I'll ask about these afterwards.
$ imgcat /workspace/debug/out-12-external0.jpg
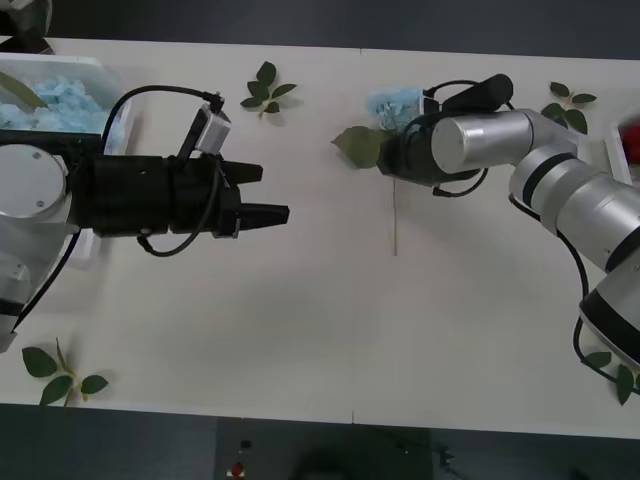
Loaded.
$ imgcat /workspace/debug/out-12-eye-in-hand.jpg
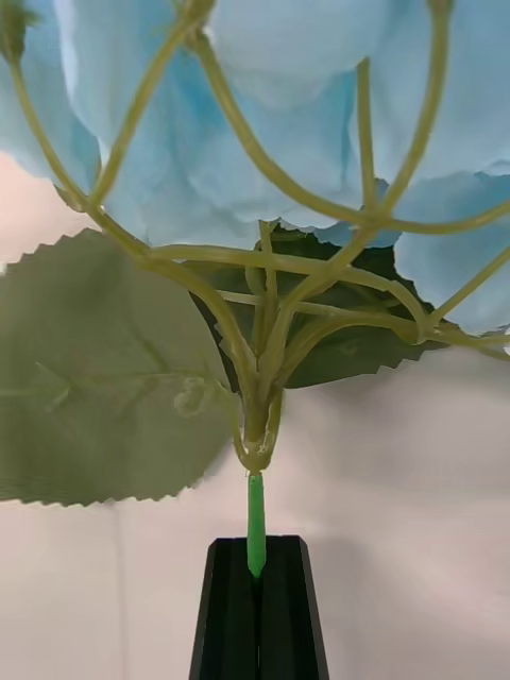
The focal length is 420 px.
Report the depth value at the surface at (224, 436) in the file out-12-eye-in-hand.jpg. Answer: The surface at (224, 436) in the file out-12-eye-in-hand.jpg sits about 4.8 in away.
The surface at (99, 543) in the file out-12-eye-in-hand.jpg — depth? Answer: Its depth is about 5.7 in.
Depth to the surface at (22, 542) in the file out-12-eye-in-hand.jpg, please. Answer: Close to 6.3 in.
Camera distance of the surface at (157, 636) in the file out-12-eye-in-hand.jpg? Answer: I'd say 5.4 in.
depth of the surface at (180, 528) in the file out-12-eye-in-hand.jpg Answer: That's 5.3 in.
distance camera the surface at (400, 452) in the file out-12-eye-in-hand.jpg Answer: It's roughly 4.3 in from the lens.
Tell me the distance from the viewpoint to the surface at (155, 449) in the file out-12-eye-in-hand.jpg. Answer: It's about 5.1 in away.
